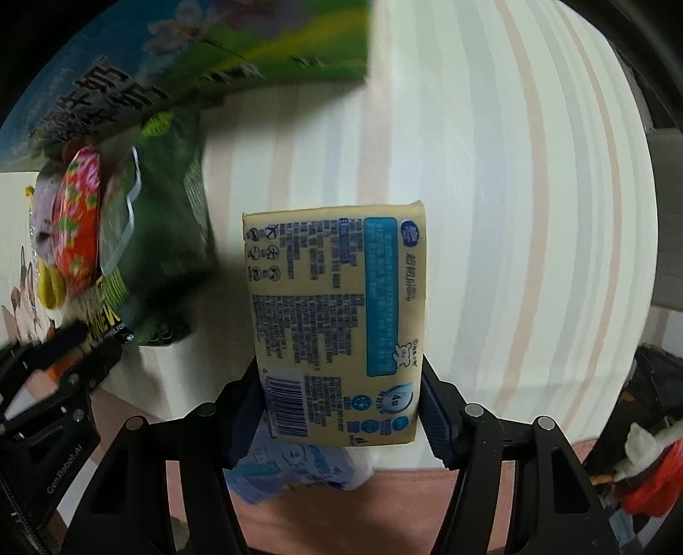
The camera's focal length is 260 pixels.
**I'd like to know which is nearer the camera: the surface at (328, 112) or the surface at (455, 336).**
the surface at (328, 112)

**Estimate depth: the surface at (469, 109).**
13.6 cm

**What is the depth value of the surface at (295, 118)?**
14.5 cm

